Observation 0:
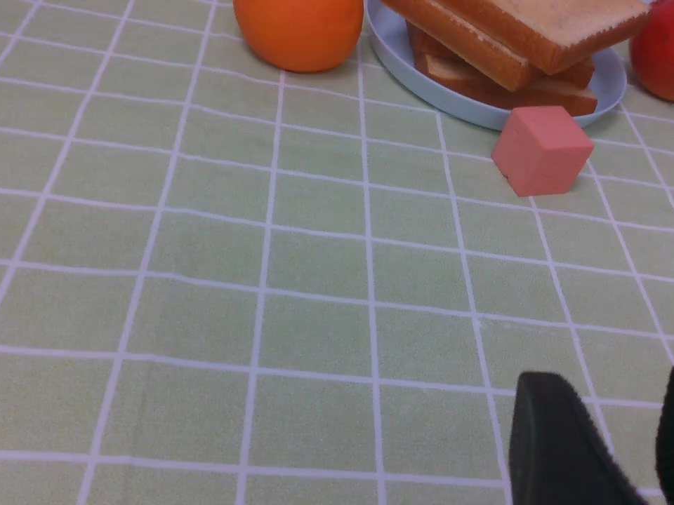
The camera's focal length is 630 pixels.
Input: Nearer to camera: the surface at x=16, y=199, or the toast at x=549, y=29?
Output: That would be the surface at x=16, y=199.
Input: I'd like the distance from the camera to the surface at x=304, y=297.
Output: Around 264 mm.
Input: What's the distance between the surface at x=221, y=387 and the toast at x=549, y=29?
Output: It comes to 254 mm.
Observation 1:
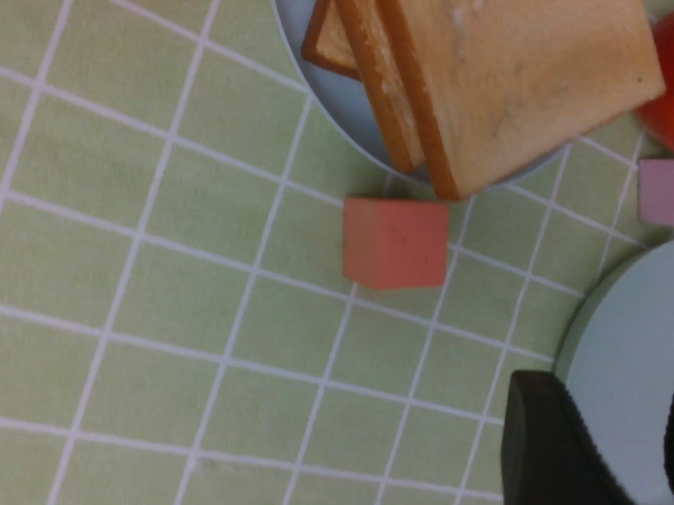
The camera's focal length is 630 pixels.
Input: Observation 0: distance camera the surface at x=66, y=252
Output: Looks like 256 mm.
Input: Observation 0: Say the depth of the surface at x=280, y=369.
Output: Depth: 238 mm.
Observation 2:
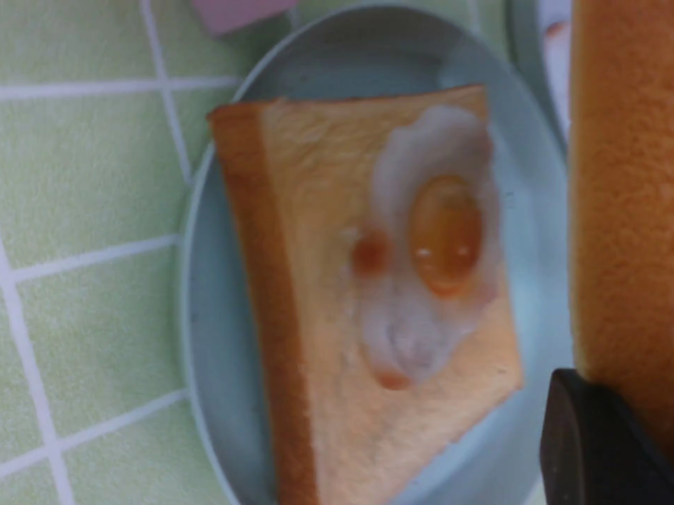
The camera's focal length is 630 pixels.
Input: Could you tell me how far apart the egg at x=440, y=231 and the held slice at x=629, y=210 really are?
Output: I get 105 mm.
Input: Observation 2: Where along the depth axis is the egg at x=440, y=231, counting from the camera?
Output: That's 193 mm.
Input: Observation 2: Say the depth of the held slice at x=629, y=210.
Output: 89 mm or so.
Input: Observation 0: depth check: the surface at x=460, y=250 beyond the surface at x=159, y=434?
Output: Yes
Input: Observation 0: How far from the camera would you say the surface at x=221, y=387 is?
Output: About 228 mm from the camera.
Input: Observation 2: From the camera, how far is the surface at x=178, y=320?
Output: The depth is 159 mm.
